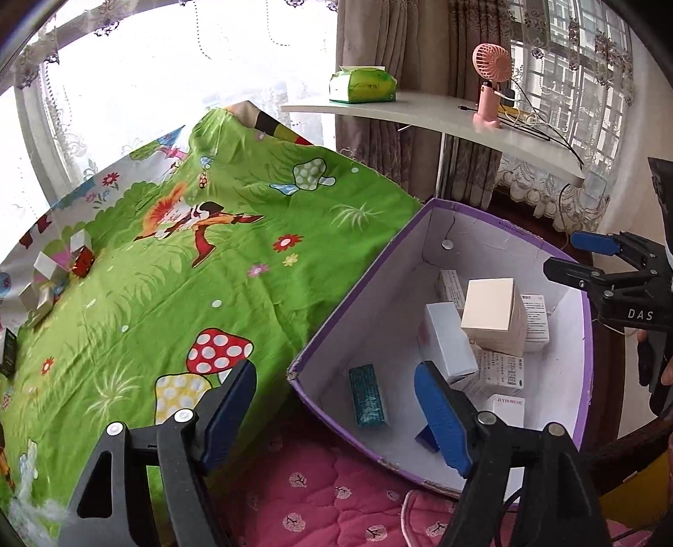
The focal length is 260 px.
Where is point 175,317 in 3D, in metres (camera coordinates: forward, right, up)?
(0.233, -0.166, -0.042)

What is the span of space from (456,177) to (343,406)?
1429 millimetres

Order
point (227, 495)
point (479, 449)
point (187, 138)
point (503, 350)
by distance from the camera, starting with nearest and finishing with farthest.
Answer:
point (479, 449) → point (227, 495) → point (503, 350) → point (187, 138)

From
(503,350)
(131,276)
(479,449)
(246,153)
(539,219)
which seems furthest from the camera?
(539,219)

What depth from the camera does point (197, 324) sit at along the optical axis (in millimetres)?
225

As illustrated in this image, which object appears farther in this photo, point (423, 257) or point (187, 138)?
point (187, 138)

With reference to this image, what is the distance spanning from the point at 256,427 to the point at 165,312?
0.523ft

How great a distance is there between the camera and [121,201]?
408 mm

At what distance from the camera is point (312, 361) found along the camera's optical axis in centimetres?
20.2

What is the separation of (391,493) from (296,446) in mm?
94

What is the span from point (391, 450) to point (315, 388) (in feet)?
0.34

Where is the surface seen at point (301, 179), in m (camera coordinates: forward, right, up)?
(0.384, -0.053, 0.143)

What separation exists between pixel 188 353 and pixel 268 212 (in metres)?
0.22

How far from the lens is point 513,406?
203 mm

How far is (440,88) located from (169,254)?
50.46 inches

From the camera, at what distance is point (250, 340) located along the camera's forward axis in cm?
21.0

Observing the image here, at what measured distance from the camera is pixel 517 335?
0.21 m

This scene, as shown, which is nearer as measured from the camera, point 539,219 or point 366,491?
point 366,491

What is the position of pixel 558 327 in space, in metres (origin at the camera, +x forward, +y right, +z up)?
(0.259, 0.303, -0.067)

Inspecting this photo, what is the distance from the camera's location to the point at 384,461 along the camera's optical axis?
0.13 metres

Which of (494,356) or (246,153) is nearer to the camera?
(494,356)

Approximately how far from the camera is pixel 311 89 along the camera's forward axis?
72.3cm

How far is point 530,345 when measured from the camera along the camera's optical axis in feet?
0.85
